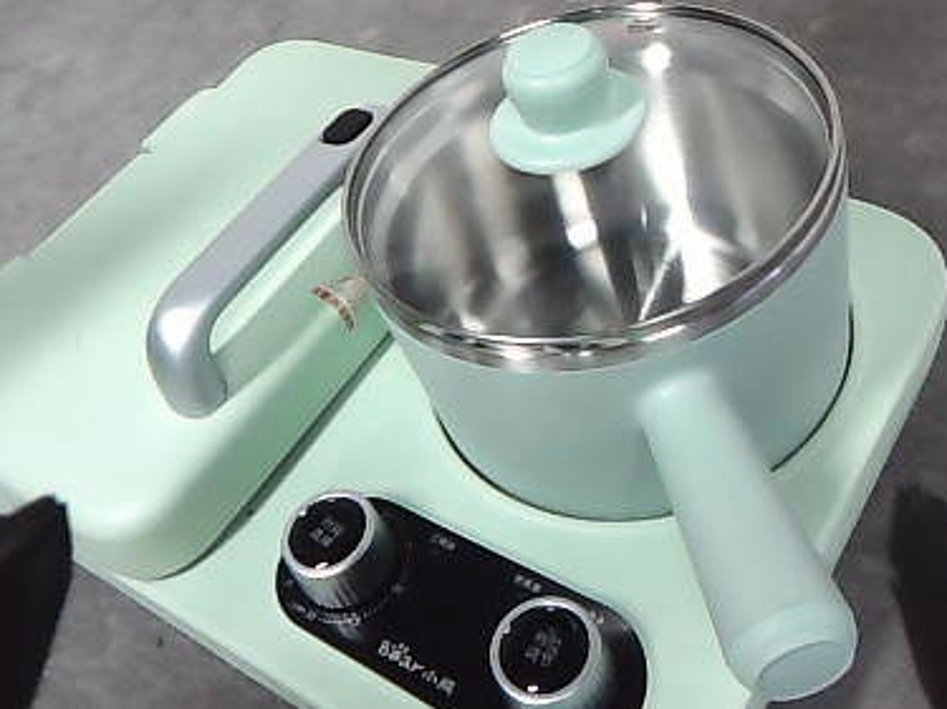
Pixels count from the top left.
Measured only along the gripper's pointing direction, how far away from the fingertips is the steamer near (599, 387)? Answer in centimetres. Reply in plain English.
Looking down the gripper's axis, the fingertips are behind the steamer near (599, 387) by 17.6 centimetres.
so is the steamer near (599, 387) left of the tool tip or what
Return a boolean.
False
